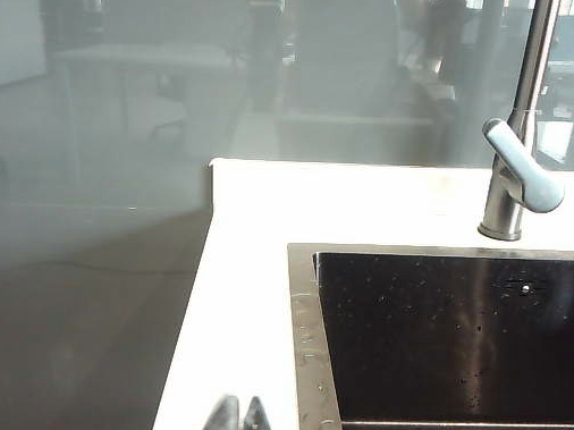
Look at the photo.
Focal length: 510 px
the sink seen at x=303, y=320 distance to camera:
39 cm
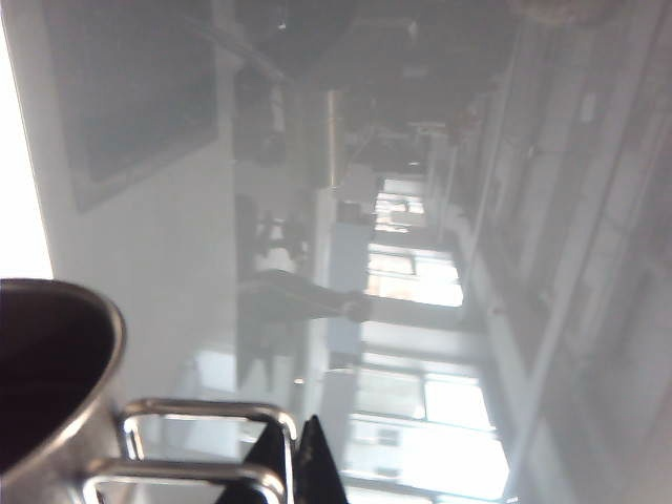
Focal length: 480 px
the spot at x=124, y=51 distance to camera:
29 cm
